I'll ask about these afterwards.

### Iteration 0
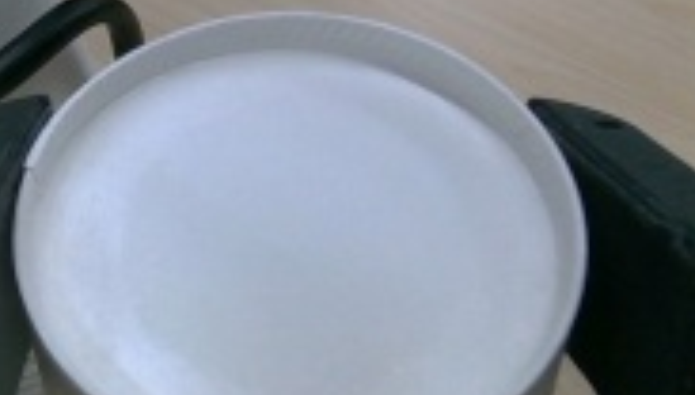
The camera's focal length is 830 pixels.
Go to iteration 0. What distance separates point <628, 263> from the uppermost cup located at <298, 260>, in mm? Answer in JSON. {"answer_mm": 31}
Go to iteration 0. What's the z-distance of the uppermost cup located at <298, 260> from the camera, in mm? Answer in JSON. {"answer_mm": 78}

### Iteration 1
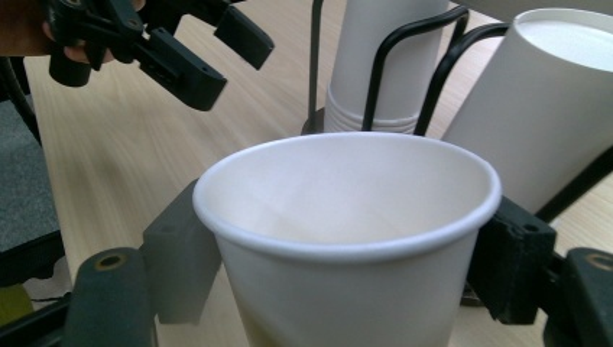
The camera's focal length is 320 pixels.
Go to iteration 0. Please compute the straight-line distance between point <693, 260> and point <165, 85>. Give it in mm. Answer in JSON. {"answer_mm": 54}
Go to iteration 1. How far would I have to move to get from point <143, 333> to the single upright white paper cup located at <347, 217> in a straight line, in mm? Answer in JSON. {"answer_mm": 63}
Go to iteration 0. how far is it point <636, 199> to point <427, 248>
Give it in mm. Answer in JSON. {"answer_mm": 20}
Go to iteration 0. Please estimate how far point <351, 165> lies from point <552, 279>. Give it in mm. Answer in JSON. {"answer_mm": 21}
